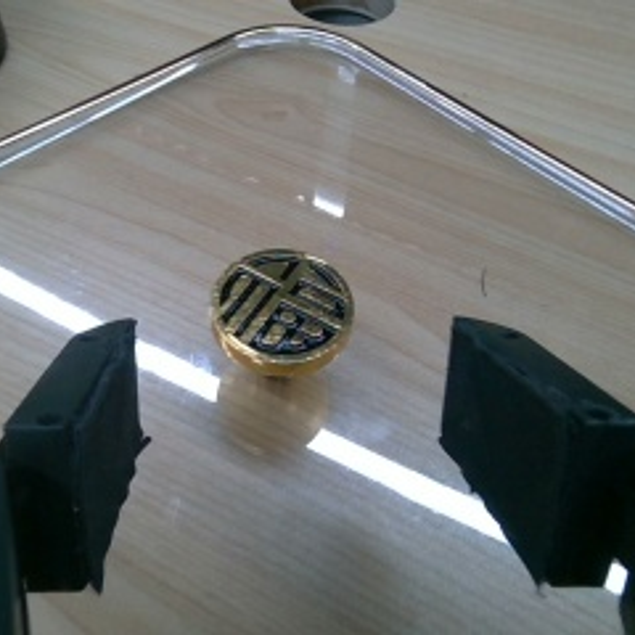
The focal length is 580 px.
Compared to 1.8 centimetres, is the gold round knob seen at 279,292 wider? Yes.
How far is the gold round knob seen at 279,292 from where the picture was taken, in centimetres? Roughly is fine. 13 centimetres.
